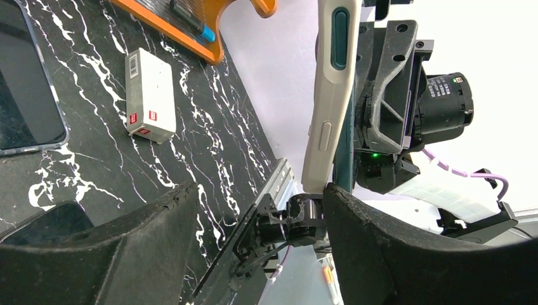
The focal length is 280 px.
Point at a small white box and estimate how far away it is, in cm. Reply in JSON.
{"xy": [148, 72], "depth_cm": 36.3}
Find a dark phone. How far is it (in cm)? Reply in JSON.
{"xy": [64, 220], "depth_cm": 25.1}
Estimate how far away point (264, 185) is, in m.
0.655
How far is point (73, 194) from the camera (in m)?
0.268
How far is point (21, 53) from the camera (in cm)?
25.3
